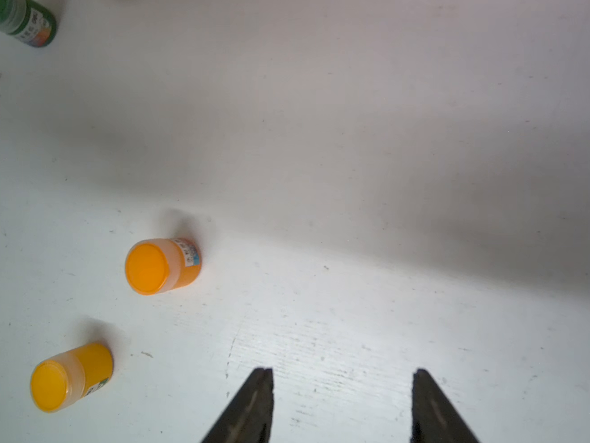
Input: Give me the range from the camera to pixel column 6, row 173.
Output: Somewhere near 297 millimeters.
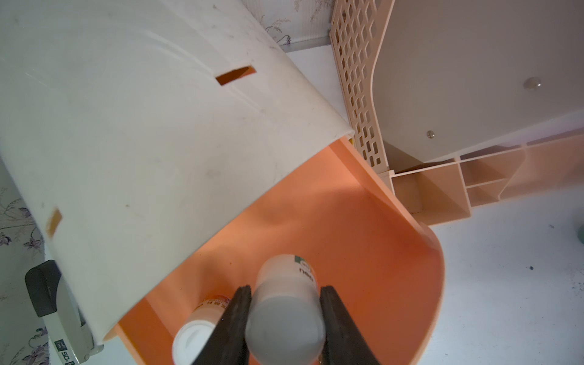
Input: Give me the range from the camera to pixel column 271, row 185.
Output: Somewhere near 89 millimeters.
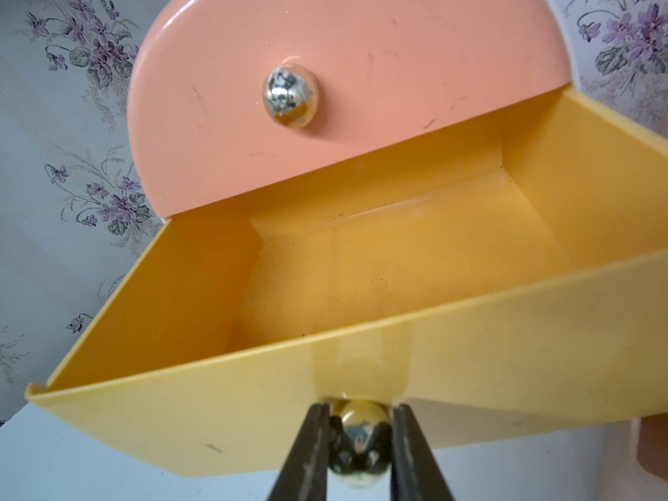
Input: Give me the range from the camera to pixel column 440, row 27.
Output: Somewhere near 107 millimeters.
